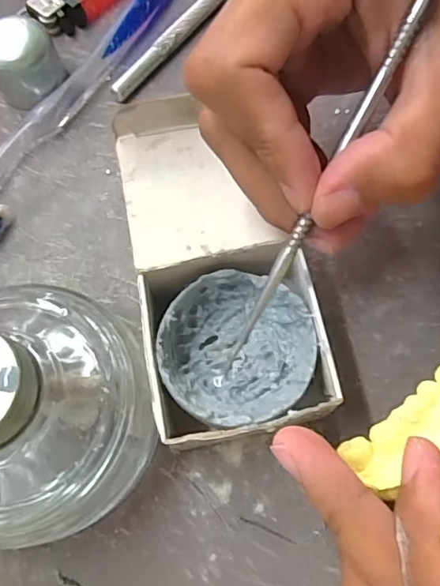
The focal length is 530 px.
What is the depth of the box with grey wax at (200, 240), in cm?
18.0
